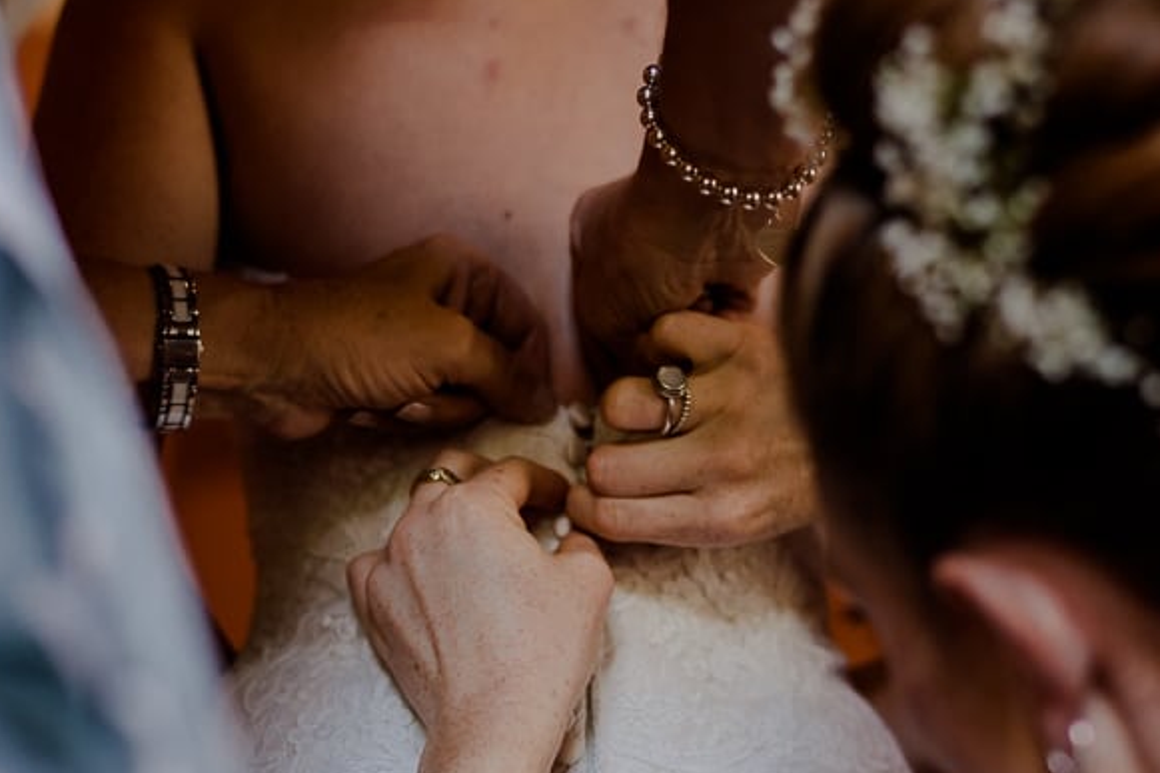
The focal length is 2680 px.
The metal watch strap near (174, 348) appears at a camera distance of 94.3 cm.
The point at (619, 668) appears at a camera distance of 95.6 cm.
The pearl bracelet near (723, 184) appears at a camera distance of 92.0 cm.
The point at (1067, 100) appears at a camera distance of 65.7 cm.
